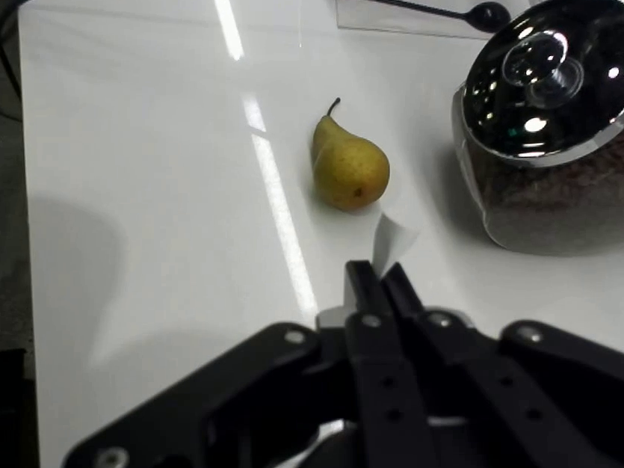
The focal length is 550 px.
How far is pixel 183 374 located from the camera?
412 mm

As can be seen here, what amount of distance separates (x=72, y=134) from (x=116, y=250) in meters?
0.131

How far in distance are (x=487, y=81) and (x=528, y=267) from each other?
0.171m

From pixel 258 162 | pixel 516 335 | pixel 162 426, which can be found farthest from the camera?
pixel 258 162

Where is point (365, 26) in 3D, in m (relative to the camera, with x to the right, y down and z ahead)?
(0.059, -0.231, 0.617)

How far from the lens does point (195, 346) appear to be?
423mm

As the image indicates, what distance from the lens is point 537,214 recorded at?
45.6 cm

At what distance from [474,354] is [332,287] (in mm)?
353

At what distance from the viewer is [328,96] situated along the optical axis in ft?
1.839

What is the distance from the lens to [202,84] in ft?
1.791

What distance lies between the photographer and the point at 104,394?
15.61 inches

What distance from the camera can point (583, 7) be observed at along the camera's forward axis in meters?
0.410

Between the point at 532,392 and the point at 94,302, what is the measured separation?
39.4 centimetres

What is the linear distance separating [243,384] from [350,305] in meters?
0.056

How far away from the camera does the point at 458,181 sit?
0.533 metres

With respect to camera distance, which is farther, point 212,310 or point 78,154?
point 78,154

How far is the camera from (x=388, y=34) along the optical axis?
2.017 ft

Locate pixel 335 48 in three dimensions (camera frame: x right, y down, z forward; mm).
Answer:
(24, -200, 594)

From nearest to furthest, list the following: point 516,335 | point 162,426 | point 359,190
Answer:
point 162,426 < point 516,335 < point 359,190

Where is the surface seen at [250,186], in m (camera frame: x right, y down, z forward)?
(-0.056, -0.043, 0.497)

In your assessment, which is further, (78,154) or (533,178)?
(78,154)

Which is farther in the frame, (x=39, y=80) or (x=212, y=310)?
(x=39, y=80)

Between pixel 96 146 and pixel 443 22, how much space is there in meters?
0.409
